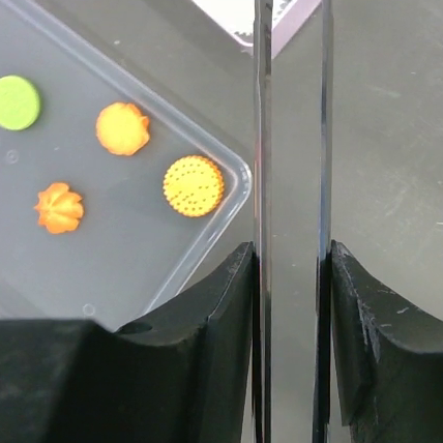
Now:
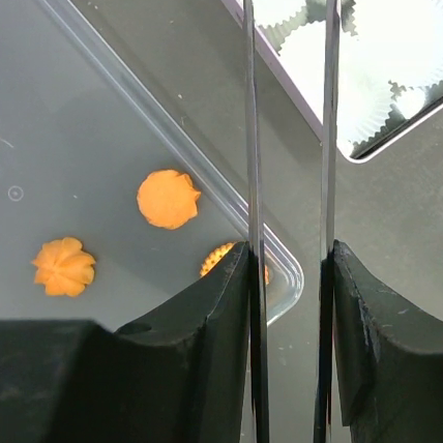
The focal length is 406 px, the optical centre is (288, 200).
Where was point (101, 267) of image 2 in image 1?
[88, 202]
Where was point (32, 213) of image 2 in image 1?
[28, 170]
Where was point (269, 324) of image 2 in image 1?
[232, 223]
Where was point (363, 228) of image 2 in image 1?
[299, 117]
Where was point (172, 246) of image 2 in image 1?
[139, 172]
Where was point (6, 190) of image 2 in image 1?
[5, 156]
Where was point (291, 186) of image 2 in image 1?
[225, 95]
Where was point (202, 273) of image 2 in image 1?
[164, 188]
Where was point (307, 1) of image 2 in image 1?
out of view
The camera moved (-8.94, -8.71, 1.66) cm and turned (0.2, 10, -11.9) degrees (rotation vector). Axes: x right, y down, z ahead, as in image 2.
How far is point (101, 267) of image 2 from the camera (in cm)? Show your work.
Match in image 1: (88, 202)
Lens distortion: small
With the camera's turn undone = (88, 202) rotated by (-0.2, -10, 11.9) degrees = (-4, 150)
Parallax in y = 150 - 267 = -117 px
Pixels from centre = 150 - 200 = -50 px
Depth = (focal length · move down - pixels from centre · move ahead) / parallax = (406 · (-8.71) - (-50) · 1.66) / (-117) = (-3536.26 - (-83)) / (-117) = -3453.26 / (-117) = 29.5 cm
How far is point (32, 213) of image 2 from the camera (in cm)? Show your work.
Match in image 1: (28, 170)
Lens distortion: small
With the camera's turn undone = (28, 170) rotated by (-0.2, -10, 11.9) degrees = (-71, 99)
Parallax in y = 99 - 213 = -114 px
Pixels from centre = 99 - 200 = -101 px
Depth = (focal length · move down - pixels from centre · move ahead) / parallax = (406 · (-8.71) - (-101) · 1.66) / (-114) = (-3536.26 - (-167.66)) / (-114) = -3368.6 / (-114) = 29.5 cm
